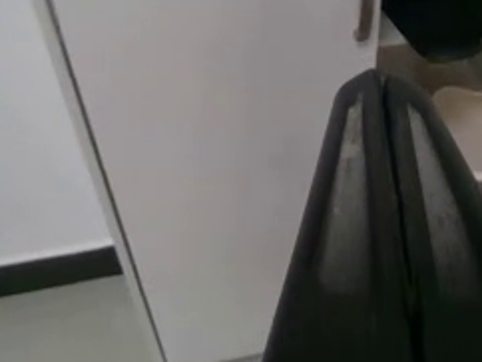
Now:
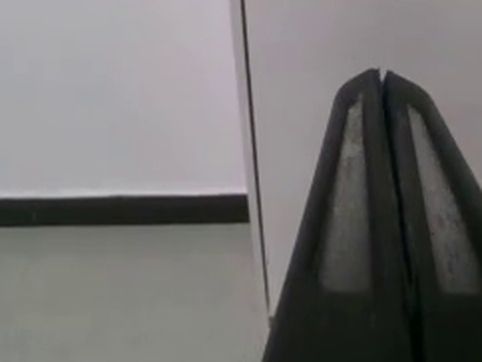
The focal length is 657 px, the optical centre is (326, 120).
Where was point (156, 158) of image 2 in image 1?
[23, 220]
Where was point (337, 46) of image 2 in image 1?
[182, 90]
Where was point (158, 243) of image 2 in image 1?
[41, 310]
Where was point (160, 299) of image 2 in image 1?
out of view
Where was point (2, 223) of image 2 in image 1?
out of view
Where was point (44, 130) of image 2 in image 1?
out of view
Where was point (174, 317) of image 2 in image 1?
out of view
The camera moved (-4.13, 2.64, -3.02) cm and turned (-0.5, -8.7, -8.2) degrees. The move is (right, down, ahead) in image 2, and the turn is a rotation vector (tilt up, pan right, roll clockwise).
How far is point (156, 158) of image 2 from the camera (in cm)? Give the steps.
Match in image 1: (23, 220)
Lens distortion: small
Corrected for the turn = (23, 220) rotated by (0.5, 8.7, 8.2) degrees = (127, 174)
Disparity in x = 127 − 156 = -29 px
Pixels from centre = 127 − 326 = -199 px
Depth = (focal length × move right − pixels from centre × move ahead) ÷ disparity = (657 × (-4.13) − (-199) × (-3.02)) ÷ (-29) = (-2713.41 − 600.98) ÷ (-29) = -3314.39 ÷ (-29) = 114.3 cm
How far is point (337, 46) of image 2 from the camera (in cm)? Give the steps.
Match in image 1: (182, 90)
Lens distortion: small
Corrected for the turn = (182, 90) rotated by (0.5, 8.7, 8.2) degrees = (290, 72)
Disparity in x = 290 − 337 = -47 px
Pixels from centre = 290 − 326 = -36 px
Depth = (focal length × move right − pixels from centre × move ahead) ÷ disparity = (657 × (-4.13) − (-36) × (-3.02)) ÷ (-47) = (-2713.41 − 108.72) ÷ (-47) = -2822.13 ÷ (-47) = 60.0 cm
